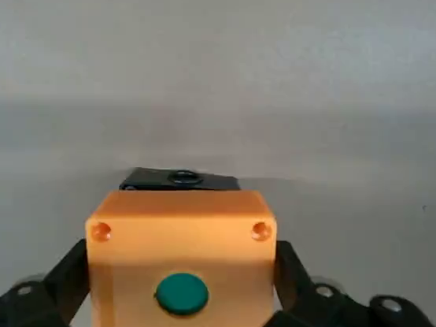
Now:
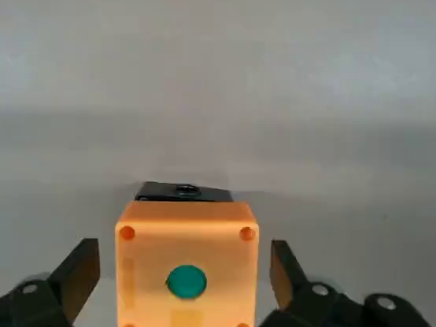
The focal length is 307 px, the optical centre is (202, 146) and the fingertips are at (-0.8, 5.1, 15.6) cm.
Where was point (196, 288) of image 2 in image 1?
[195, 302]
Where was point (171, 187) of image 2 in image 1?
[165, 173]
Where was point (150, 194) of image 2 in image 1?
[140, 182]
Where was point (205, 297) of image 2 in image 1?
[208, 313]
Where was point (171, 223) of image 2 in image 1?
[159, 219]
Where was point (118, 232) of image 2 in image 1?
[90, 230]
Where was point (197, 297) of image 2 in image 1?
[197, 313]
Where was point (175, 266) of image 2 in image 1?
[167, 275]
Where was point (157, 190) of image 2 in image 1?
[149, 177]
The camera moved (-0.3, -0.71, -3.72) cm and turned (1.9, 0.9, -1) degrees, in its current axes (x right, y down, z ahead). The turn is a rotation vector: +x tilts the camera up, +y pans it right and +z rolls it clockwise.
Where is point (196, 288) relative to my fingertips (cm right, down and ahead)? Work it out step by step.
In image 1: (195, 302)
Lens distortion: small
Corrected for the turn = (195, 302) rotated by (-1.9, -0.9, 1) degrees = (187, 315)
Shift in y = 315 − 288 = 27 px
Pixels from centre = 315 − 146 = 169 px
Depth = (focal length × move down − pixels from centre × move ahead) / shift = (307 × (-0.71) − 169 × (-3.72)) / 27 = (-217.97 − (-628.68)) / 27 = 410.71 / 27 = 15.2 cm
Right of the camera = (x − centre x) × depth / focal length = (196 − 202) × 15.2 / 307 = -0.3 cm
Down from the camera = (y − centre y) × depth / focal length = (288 − 146) × 15.2 / 307 = 7.0 cm
From the fingertips = (right, down, depth) − fingertips = (-0.3, 7.0, 15.2) − (-0.8, 5.1, 15.6) = (0.5, 1.9, -0.4) cm
Between the fingers? no
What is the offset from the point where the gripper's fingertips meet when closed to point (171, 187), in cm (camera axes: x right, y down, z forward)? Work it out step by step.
In image 1: (165, 173)
Lens distortion: small, but the shift is too small to rely on once the turn is undone
Estimated depth ≈ 23.1 cm
Right of the camera = (x − centre x) × depth / focal length = (171 − 202) × 23.1 / 307 = -2.3 cm
Down from the camera = (y − centre y) × depth / focal length = (187 − 146) × 23.1 / 307 = 3.1 cm
From the fingertips = (right, down, depth) − fingertips = (-2.3, 3.1, 23.1) − (-0.8, 5.1, 15.6) = (-1.5, -2.0, 7.5) cm
Between the fingers? no
